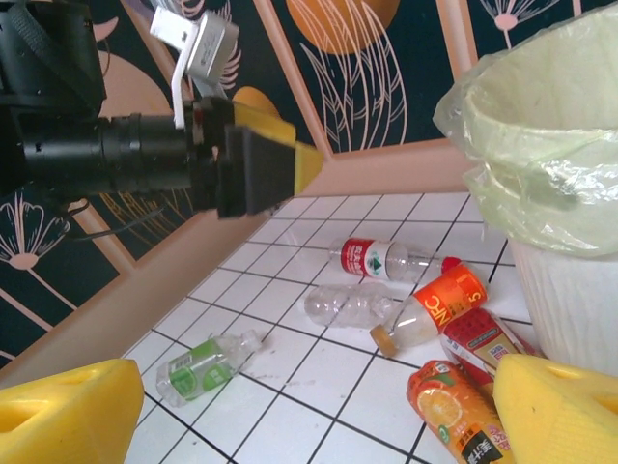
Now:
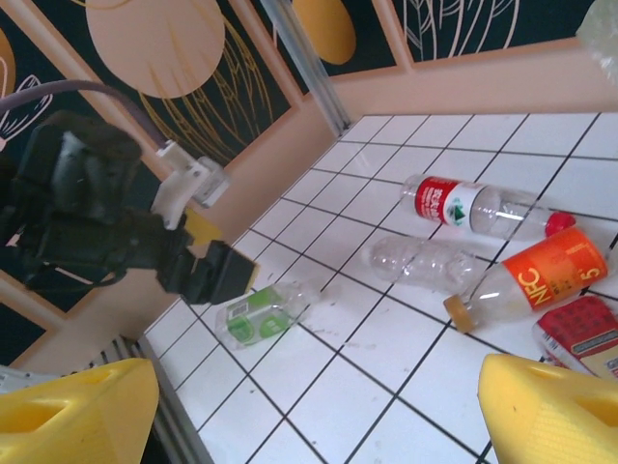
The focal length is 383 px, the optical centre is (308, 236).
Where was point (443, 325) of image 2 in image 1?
[371, 355]
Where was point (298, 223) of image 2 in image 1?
[236, 287]
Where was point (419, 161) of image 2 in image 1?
[342, 231]
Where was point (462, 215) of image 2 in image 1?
[379, 264]
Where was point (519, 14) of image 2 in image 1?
[408, 120]
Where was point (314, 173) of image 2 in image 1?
[249, 245]
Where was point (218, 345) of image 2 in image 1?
[156, 406]
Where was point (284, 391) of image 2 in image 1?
[228, 437]
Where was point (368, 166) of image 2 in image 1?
[298, 237]
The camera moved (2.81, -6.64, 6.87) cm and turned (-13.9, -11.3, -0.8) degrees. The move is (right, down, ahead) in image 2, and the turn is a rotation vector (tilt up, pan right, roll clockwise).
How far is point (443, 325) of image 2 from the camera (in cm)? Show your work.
In image 1: (371, 355)
Lens distortion: small
With the camera's turn undone = (371, 355) rotated by (13.9, 11.3, 0.8) degrees = (447, 263)
Disparity in y = 263 - 325 = -62 px
Pixels from centre = 263 - 236 = 27 px
Depth = (focal length * move down - pixels from centre * move ahead) / disparity = (383 * (-6.64) - 27 * 6.87) / (-62) = (-2543.12 - 185.49) / (-62) = -2728.61 / (-62) = 44.0 cm
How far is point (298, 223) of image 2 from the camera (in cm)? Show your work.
In image 1: (236, 287)
Lens distortion: small
With the camera's turn undone = (236, 287) rotated by (13.9, 11.3, 0.8) degrees = (313, 193)
Disparity in y = 193 - 223 = -30 px
Pixels from centre = 193 - 236 = -43 px
Depth = (focal length * move down - pixels from centre * move ahead) / disparity = (383 * (-6.64) - (-43) * 6.87) / (-30) = (-2543.12 - (-295.41)) / (-30) = -2247.71 / (-30) = 74.9 cm
